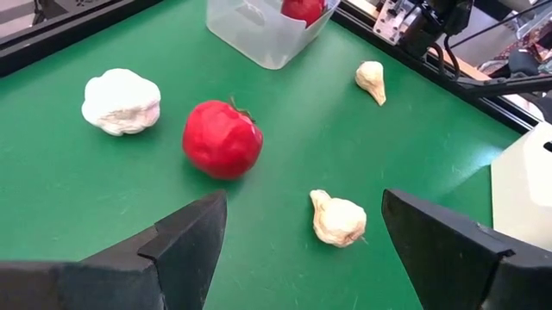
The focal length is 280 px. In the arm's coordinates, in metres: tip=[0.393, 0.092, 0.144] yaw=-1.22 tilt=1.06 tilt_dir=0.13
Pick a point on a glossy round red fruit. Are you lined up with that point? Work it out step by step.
Glossy round red fruit: pixel (222, 136)
Spot straight below the gripper: (225, 292)
Offset right in the image ≈ -0.028 m
Offset up in the image ≈ 0.098 m
Image right, in the arm's axes = (cos(yaw), sin(yaw)) = (cos(-1.22), sin(-1.22)) = (0.344, -0.939)
Image up, in the arm's axes = (-sin(yaw), cos(yaw)) = (0.939, 0.344)
Move = offset right × image right + offset up × image up = -0.028 × (0.344, -0.939) + 0.098 × (0.939, 0.344) = (0.082, 0.060) m
New position = tip + move = (0.393, 0.092) + (0.082, 0.060) = (0.475, 0.152) m
Length of the move = √(0.082² + 0.060²) = 0.102 m
Lined up (within 0.02 m)? 0.102 ≥ 0.02, so no
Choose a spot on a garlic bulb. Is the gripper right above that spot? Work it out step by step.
Garlic bulb: pixel (340, 216)
Spot straight below the gripper: (225, 292)
Offset right in the image ≈ 0.084 m
Offset up in the image ≈ 0.059 m
Image right, in the arm's axes = (cos(yaw), sin(yaw)) = (cos(-1.22), sin(-1.22)) = (0.344, -0.939)
Image up, in the arm's axes = (-sin(yaw), cos(yaw)) = (0.939, 0.344)
Move = offset right × image right + offset up × image up = 0.084 × (0.344, -0.939) + 0.059 × (0.939, 0.344) = (0.084, -0.059) m
New position = tip + move = (0.393, 0.092) + (0.084, -0.059) = (0.477, 0.033) m
Length of the move = √(0.084² + (-0.059)²) = 0.103 m
Lined up (within 0.02 m)? 0.103 ≥ 0.02, so no
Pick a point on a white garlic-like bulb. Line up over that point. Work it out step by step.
White garlic-like bulb: pixel (122, 110)
Spot straight below the gripper: (225, 292)
Offset right in the image ≈ -0.110 m
Offset up in the image ≈ 0.120 m
Image right, in the arm's axes = (cos(yaw), sin(yaw)) = (cos(-1.22), sin(-1.22)) = (0.344, -0.939)
Image up, in the arm's axes = (-sin(yaw), cos(yaw)) = (0.939, 0.344)
Move = offset right × image right + offset up × image up = -0.110 × (0.344, -0.939) + 0.120 × (0.939, 0.344) = (0.075, 0.145) m
New position = tip + move = (0.393, 0.092) + (0.075, 0.145) = (0.468, 0.237) m
Length of the move = √(0.075² + 0.145²) = 0.163 m
Lined up already (within 0.02 m)? 0.163 ≥ 0.02, so no
